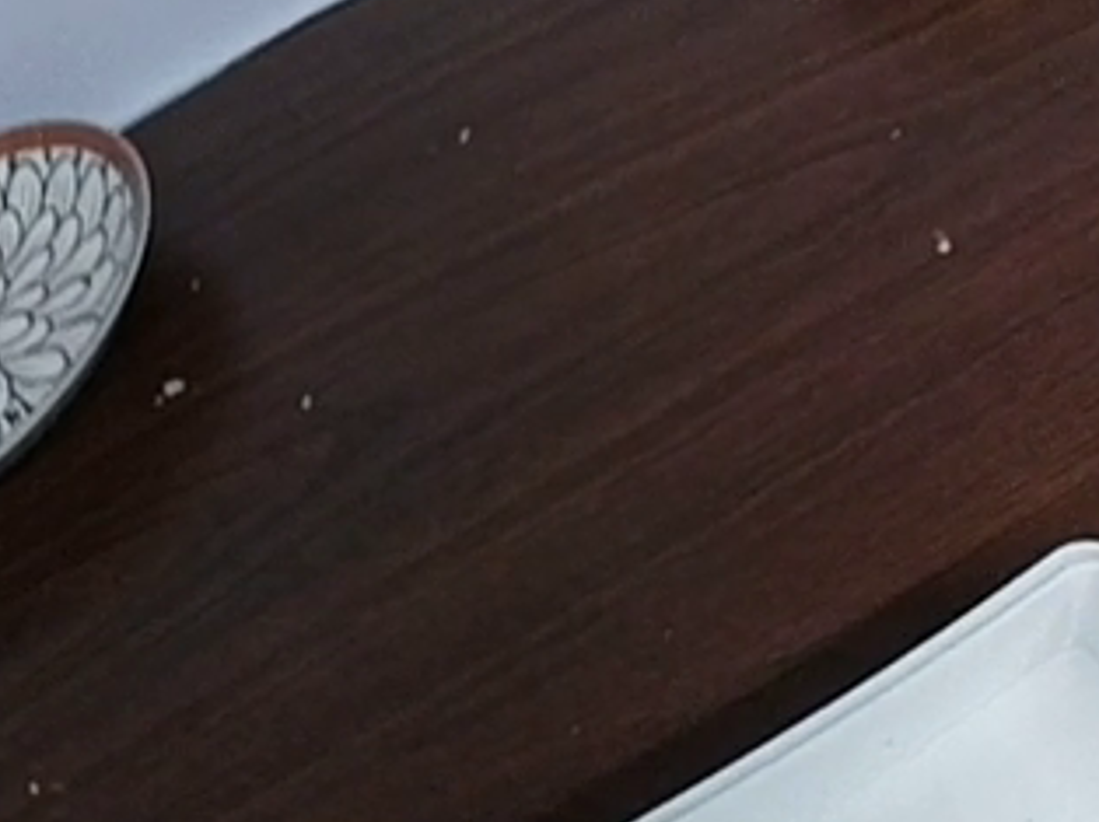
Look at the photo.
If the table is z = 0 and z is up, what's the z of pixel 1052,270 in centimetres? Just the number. 0.0
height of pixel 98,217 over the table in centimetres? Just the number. 2.0
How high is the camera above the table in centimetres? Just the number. 25.7
